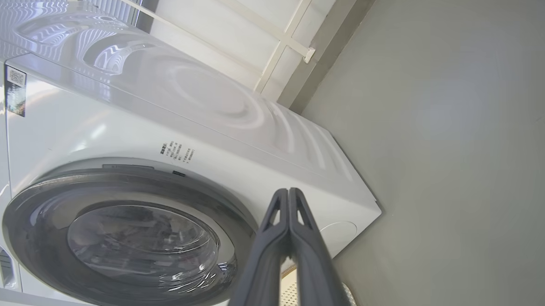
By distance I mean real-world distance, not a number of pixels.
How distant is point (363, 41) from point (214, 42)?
0.652 m

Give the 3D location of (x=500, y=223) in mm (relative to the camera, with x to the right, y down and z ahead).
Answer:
(360, 111, 332)

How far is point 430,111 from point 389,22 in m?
0.443

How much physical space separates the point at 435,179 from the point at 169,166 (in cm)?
50.4

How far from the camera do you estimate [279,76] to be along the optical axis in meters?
1.206

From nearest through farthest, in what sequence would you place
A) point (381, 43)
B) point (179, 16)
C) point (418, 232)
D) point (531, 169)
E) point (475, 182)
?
point (531, 169), point (475, 182), point (418, 232), point (381, 43), point (179, 16)

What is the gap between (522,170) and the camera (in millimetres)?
329

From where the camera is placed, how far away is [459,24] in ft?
1.717

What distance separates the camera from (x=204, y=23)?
1.018m

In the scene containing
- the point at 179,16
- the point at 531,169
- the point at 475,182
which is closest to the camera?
the point at 531,169

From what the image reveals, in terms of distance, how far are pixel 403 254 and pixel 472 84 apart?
38.4 cm

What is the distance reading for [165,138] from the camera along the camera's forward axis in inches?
12.88

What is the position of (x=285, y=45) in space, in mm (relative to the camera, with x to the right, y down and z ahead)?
(60, -503, 1072)

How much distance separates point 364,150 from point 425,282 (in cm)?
36.6

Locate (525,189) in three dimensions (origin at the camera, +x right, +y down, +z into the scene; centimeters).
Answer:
(38.7, 5.5, 31.8)

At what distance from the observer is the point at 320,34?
109.5 centimetres

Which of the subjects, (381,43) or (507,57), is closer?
(507,57)

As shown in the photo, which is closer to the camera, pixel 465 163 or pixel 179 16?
pixel 465 163

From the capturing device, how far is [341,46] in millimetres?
990

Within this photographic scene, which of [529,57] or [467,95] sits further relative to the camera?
[467,95]

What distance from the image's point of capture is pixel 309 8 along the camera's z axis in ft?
3.457

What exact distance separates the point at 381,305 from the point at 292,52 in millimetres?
1078

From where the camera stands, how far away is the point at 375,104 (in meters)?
0.701
